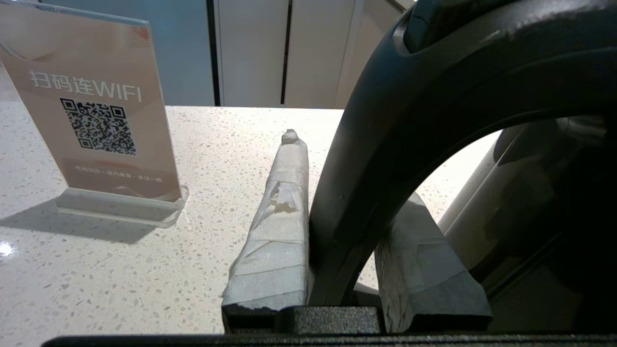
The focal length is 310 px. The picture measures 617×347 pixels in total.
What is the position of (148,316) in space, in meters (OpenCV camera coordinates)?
(-0.107, 0.095, 0.205)

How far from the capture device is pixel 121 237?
0.25 meters

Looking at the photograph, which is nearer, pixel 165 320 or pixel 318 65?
pixel 165 320

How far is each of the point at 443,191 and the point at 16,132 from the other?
45.0 cm

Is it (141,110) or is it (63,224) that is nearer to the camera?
(141,110)

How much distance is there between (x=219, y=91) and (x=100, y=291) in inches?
61.23

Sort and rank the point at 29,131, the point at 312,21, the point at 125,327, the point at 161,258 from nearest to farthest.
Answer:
the point at 125,327, the point at 161,258, the point at 29,131, the point at 312,21

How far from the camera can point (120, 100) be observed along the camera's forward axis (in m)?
0.21

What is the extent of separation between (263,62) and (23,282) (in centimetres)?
152.9

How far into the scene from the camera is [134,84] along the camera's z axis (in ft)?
0.66

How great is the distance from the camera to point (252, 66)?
159.8 centimetres

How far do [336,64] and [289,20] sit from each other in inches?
13.70

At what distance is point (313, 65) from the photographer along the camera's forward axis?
5.451ft

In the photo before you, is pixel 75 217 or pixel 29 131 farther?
pixel 29 131

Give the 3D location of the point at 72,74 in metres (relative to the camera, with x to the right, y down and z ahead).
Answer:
(-0.152, -0.063, 0.198)

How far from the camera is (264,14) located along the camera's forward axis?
4.730ft

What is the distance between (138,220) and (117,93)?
10.8cm

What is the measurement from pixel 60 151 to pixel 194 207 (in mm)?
109

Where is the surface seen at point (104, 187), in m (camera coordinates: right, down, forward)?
(-0.175, 0.012, 0.265)

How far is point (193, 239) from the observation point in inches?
10.00

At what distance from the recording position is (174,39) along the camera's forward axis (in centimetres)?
135.8

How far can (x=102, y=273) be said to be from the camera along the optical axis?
0.729ft

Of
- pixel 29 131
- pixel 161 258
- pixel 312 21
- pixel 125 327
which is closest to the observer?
pixel 125 327
